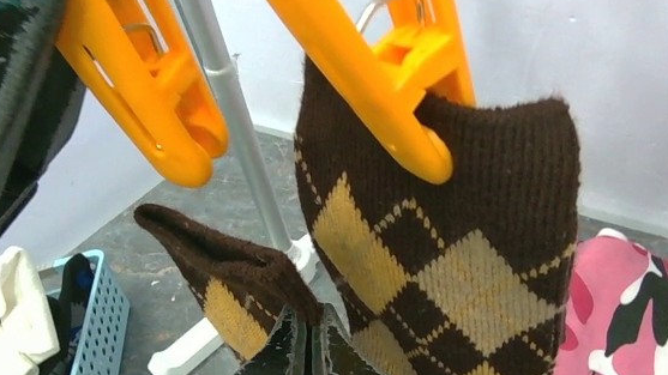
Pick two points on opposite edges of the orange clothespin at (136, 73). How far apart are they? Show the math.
Physical span: about 2.2 cm
Edge pixels: (95, 94), (191, 48)
Span in the image = sqrt((191 - 95)^2 + (94 - 48)^2) = 106 px
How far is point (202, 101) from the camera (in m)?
0.113
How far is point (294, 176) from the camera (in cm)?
75.3
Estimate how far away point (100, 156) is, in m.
0.830
